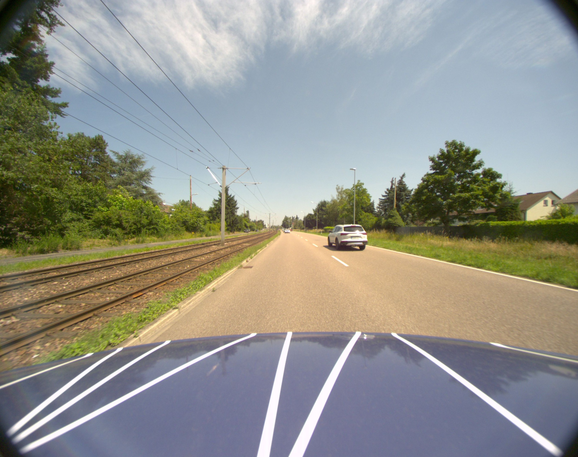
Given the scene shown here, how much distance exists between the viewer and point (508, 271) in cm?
662

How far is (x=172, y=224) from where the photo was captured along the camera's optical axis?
2889 cm

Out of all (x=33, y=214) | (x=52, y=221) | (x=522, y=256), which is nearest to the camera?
(x=522, y=256)

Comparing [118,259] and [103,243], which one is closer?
[118,259]

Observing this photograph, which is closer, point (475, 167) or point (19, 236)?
point (19, 236)

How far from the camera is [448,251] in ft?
41.9

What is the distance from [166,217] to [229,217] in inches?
1224

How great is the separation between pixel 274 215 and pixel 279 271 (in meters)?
68.0

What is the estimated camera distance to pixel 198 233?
37.0 m

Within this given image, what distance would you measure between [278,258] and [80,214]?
24349mm

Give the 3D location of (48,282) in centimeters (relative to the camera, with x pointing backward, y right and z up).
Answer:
(-599, -715, -153)

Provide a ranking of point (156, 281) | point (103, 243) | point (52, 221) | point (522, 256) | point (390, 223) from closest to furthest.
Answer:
point (156, 281) < point (522, 256) < point (52, 221) < point (103, 243) < point (390, 223)

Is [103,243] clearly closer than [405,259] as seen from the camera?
No

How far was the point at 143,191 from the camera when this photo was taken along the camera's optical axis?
41.9 metres

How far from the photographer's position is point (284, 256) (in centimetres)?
1211

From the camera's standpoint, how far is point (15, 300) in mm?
4828

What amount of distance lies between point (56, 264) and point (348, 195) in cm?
4607

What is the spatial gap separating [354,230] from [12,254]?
66.4ft

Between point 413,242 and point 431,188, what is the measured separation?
8.42 m

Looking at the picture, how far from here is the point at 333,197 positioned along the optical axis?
57.3 m

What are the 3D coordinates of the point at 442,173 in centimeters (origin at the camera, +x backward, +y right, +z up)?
(-2282, 1715, 645)

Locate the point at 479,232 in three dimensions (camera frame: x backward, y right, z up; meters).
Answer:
(-19.86, 18.49, -0.19)

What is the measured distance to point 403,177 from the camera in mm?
38741
